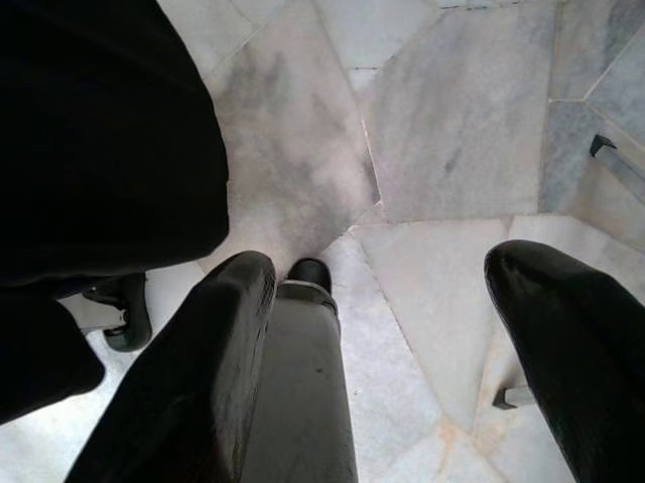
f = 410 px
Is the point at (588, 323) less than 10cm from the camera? Yep
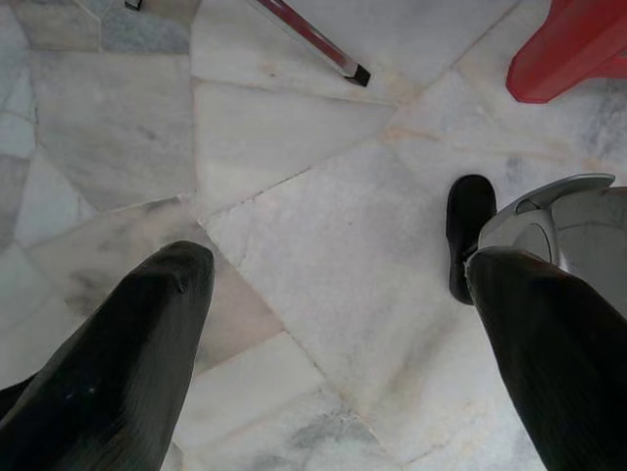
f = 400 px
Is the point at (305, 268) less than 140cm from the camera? Yep
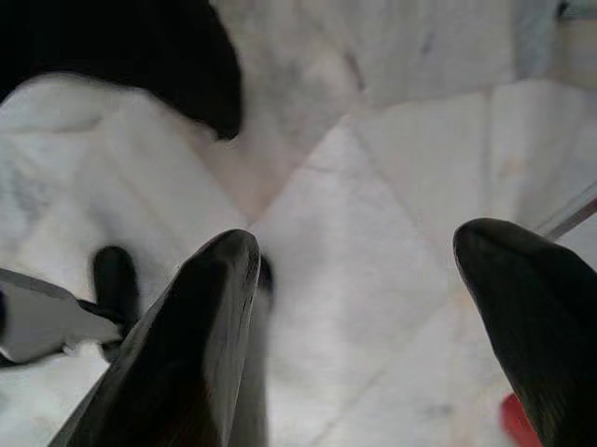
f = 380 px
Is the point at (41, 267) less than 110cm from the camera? Yep
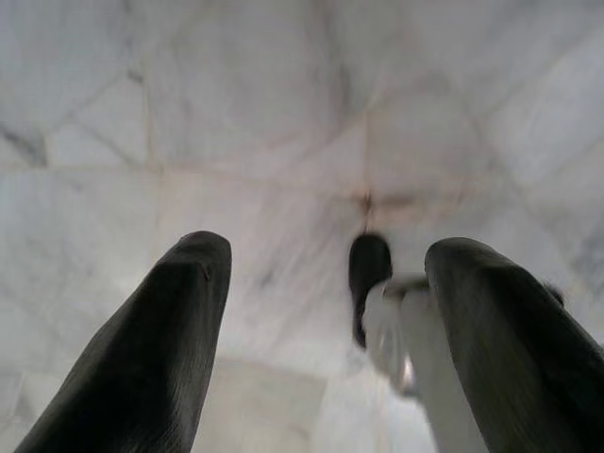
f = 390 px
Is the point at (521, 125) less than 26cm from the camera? Nope
